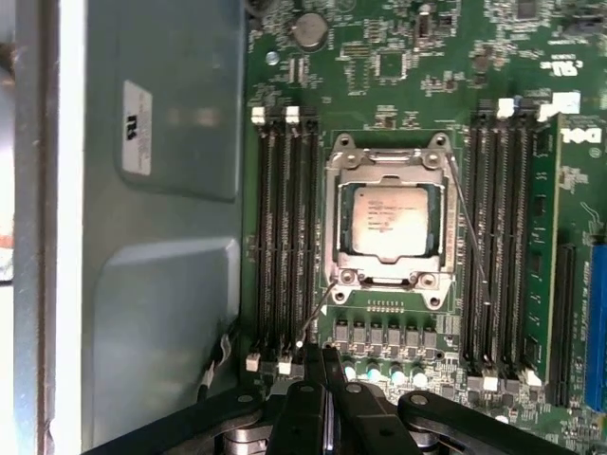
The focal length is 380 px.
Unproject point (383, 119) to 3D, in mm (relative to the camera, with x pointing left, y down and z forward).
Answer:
(-50, -70, 229)

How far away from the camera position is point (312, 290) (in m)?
0.24

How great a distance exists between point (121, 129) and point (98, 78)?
0.68 inches

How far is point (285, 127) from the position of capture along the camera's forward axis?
0.23 m

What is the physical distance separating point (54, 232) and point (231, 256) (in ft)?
0.49

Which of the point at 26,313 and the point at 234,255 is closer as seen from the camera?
the point at 26,313

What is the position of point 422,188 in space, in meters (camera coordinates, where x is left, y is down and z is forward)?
(-0.071, -0.027, 0.221)

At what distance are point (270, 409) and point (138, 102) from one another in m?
0.11

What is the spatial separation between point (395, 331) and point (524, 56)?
17.7cm

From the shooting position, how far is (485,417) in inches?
3.77

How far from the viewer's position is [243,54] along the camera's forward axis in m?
0.24

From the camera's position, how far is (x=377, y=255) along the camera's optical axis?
224 mm

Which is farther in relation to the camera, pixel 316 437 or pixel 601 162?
pixel 601 162

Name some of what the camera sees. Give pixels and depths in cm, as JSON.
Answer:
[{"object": "motherboard", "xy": [378, 65], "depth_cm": 22.8}, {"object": "socket", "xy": [389, 277], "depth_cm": 22.3}, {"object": "cpu", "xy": [389, 223], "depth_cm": 22.1}]

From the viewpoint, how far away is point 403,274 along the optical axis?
221 mm

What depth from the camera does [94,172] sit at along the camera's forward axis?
0.11 metres

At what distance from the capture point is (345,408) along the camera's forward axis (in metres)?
0.10

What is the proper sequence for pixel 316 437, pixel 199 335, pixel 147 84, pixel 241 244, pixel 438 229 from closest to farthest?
pixel 316 437 < pixel 147 84 < pixel 199 335 < pixel 438 229 < pixel 241 244
